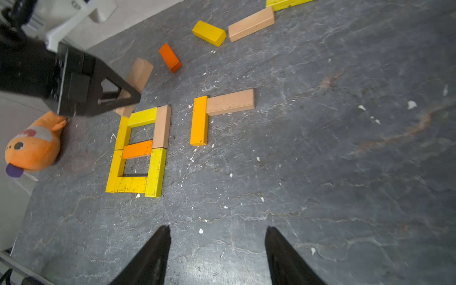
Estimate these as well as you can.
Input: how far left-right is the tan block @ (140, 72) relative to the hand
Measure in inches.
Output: That's 4.7 inches left.
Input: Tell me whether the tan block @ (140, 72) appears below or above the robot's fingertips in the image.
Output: The tan block @ (140, 72) appears above the robot's fingertips in the image.
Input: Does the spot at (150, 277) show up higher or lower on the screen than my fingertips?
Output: In the image, the spot at (150, 277) appears lower than the fingertips.
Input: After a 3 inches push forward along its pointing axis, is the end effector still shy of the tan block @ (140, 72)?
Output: Yes
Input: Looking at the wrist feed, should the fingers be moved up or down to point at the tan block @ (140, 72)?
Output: Direction: up.
